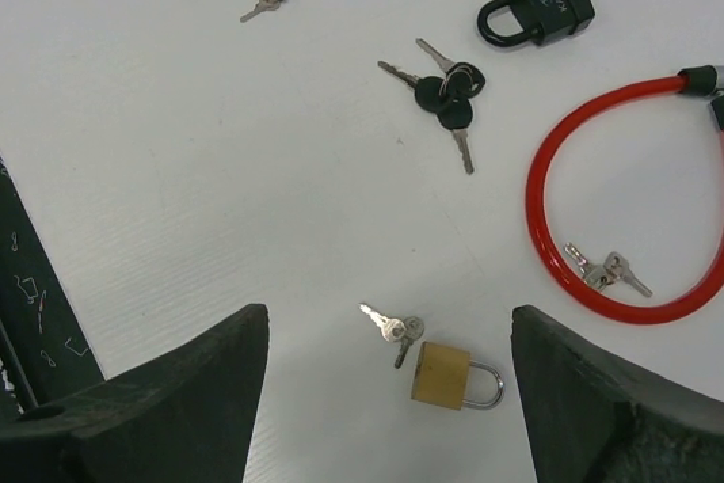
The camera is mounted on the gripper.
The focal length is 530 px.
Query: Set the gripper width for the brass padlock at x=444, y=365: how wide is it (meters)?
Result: About 0.036 m.
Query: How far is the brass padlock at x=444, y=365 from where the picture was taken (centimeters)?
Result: Close to 32.9 cm.
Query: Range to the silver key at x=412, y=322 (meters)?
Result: 0.345 m, roughly.
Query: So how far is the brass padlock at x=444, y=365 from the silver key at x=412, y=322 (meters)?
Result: Close to 0.035 m.
